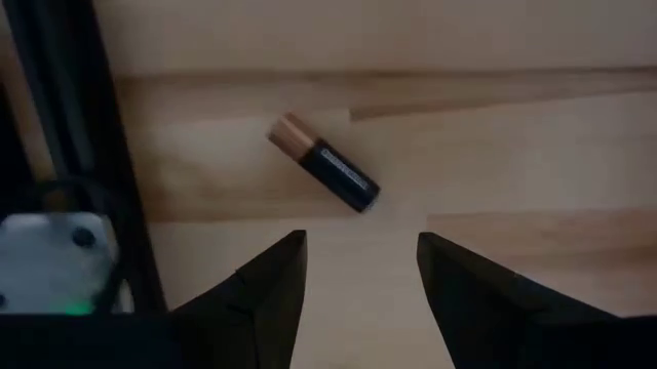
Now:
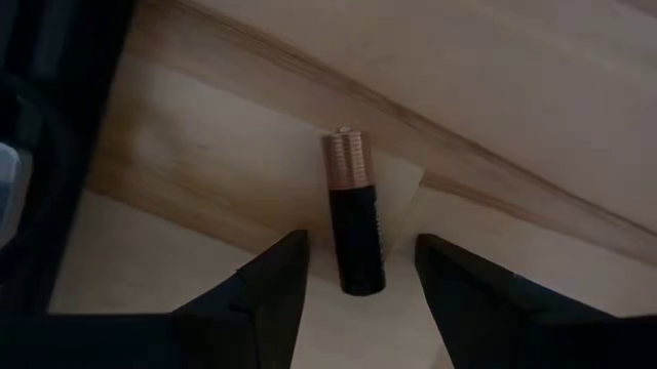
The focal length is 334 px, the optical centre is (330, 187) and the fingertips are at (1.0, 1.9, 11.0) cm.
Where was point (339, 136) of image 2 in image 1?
[276, 125]
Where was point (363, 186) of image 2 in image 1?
[313, 144]
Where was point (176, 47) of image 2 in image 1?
[154, 110]
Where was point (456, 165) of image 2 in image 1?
[369, 94]
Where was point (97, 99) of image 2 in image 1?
[124, 165]
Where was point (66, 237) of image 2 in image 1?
[152, 253]
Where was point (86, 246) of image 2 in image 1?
[169, 256]
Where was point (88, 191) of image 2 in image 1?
[151, 222]
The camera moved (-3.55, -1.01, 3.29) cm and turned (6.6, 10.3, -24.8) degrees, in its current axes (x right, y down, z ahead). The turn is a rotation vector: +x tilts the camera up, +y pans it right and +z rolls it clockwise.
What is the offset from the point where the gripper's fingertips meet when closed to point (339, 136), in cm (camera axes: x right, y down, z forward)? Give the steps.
In image 1: (276, 125)
Lens distortion: small
With the camera's turn undone = (276, 125) rotated by (-6.6, -10.3, 24.8) degrees = (239, 131)
Shift in x = 239 - 339 = -100 px
Pixels from centre = 239 - 330 = -91 px
Depth = (focal length * move right - pixels from centre * move ahead) / shift = (334 * (-3.55) - (-91) * 3.29) / (-100) = (-1185.7 - (-299.39)) / (-100) = -886.31 / (-100) = 8.9 cm
Right of the camera = (x - centre x) * depth / focal length = (339 - 330) * 8.9 / 334 = 0.2 cm
Down from the camera = (y - centre y) * depth / focal length = (136 - 187) * 8.9 / 334 = -1.4 cm
From the fingertips = (right, down, depth) - fingertips = (0.2, -1.4, 8.9) - (1.0, 1.9, 11.0) = (-0.8, -3.3, -2.1) cm
Would closing now pinch that exact spot? no
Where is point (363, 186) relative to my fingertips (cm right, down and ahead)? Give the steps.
In image 1: (313, 144)
Lens distortion: small
With the camera's turn undone = (313, 144) rotated by (-6.6, -10.3, 24.8) degrees = (266, 165)
Shift in x = 266 - 363 = -97 px
Pixels from centre = 266 - 330 = -64 px
Depth = (focal length * move right - pixels from centre * move ahead) / shift = (334 * (-3.55) - (-64) * 3.29) / (-97) = (-1185.7 - (-210.56)) / (-97) = -975.14 / (-97) = 10.1 cm
Right of the camera = (x - centre x) * depth / focal length = (363 - 330) * 10.1 / 334 = 1.0 cm
Down from the camera = (y - centre y) * depth / focal length = (186 - 187) * 10.1 / 334 = 0.0 cm
From the fingertips = (right, down, depth) - fingertips = (1.0, 0.0, 10.1) - (1.0, 1.9, 11.0) = (0.0, -1.9, -0.9) cm
Would closing now pinch that exact spot? no
